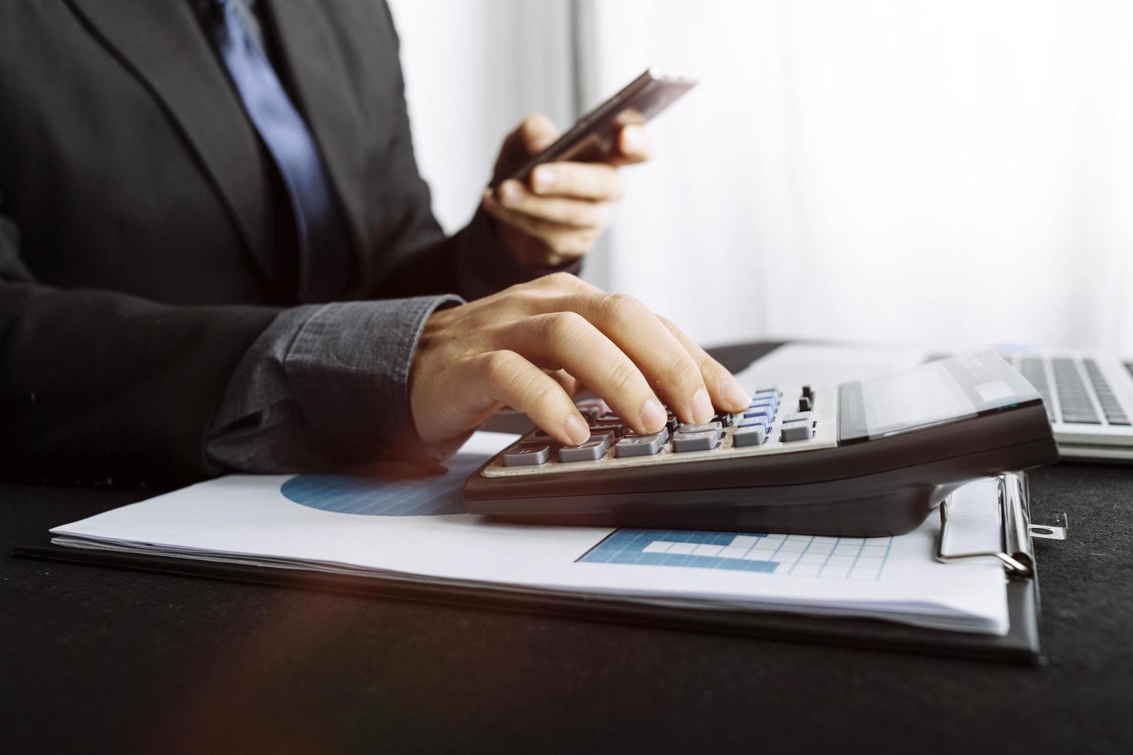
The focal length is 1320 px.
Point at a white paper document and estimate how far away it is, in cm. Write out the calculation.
Location: (549, 555)
Endpoints: (59, 528), (1004, 588)
Apparent size = √((1004 − 59)² + (588 − 528)²) = 947 px
True size ≈ 28.7 cm
Depth = focal length × true size ÷ apparent size = 1320 × 28.7 ÷ 947 = 40.0 cm
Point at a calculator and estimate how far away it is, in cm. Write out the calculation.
Location: (785, 456)
Endpoints: (463, 497), (1048, 424)
Apparent size = √((1048 − 463)² + (497 − 424)²) = 590 px
True size ≈ 18.2 cm
Depth = focal length × true size ÷ apparent size = 1320 × 18.2 ÷ 590 = 40.7 cm
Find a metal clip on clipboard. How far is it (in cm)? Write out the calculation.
Location: (1010, 530)
Endpoints: (936, 548), (1065, 516)
Apparent size = √((1065 − 936)² + (548 − 516)²) = 133 px
True size ≈ 3.9 cm
Depth = focal length × true size ÷ apparent size = 1320 × 3.9 ÷ 133 = 38.7 cm
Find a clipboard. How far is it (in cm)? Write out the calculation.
Location: (679, 616)
Endpoints: (12, 552), (1036, 600)
Apparent size = √((1036 − 12)² + (600 − 552)²) = 1025 px
True size ≈ 27.9 cm
Depth = focal length × true size ÷ apparent size = 1320 × 27.9 ÷ 1025 = 35.9 cm
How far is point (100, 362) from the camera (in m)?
0.55
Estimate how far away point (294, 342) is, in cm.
53.0
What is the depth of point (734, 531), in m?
0.41
